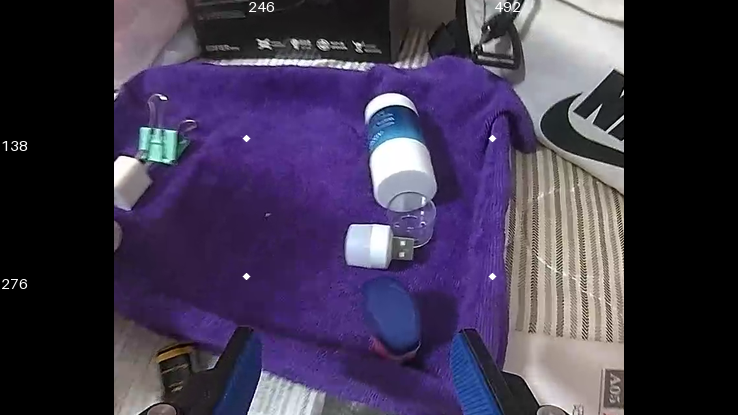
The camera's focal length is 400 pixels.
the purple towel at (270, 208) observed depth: 250 millimetres
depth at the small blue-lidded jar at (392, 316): 163 millimetres
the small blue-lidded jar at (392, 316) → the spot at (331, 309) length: 51 millimetres
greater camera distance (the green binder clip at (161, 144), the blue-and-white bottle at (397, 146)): the green binder clip
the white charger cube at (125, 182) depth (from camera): 247 millimetres
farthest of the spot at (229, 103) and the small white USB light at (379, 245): the spot at (229, 103)
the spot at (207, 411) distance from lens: 72 millimetres
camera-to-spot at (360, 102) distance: 291 millimetres
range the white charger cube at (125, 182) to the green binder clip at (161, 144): 49 millimetres
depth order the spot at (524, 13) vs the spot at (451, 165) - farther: the spot at (451, 165)
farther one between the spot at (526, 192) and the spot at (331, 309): the spot at (526, 192)
